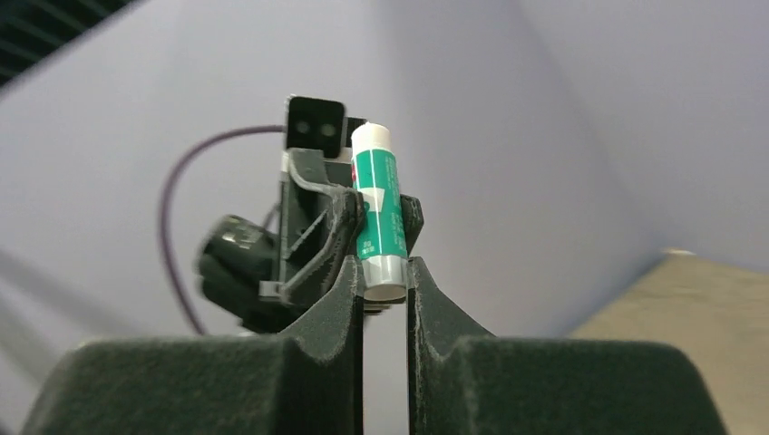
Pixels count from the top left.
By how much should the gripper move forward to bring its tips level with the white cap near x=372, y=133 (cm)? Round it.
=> 6cm.
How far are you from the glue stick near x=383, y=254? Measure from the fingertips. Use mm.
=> 16mm.
